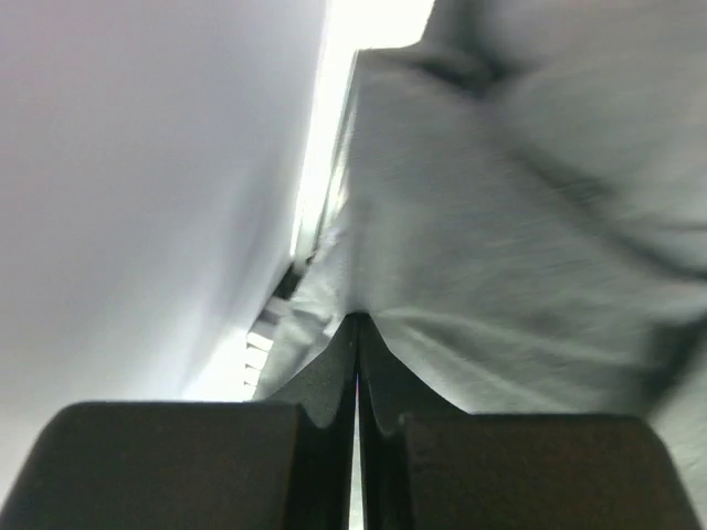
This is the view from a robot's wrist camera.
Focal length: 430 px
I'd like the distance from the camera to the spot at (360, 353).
About 10.8 centimeters.
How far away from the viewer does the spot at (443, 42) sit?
About 13.7 centimeters.
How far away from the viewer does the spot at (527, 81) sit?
About 13.8 centimeters.
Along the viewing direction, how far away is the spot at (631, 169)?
About 14.4 centimeters.
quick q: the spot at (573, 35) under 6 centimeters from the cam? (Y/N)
N.
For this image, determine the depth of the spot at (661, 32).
About 11.9 centimeters.
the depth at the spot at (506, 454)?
About 3.1 centimeters.
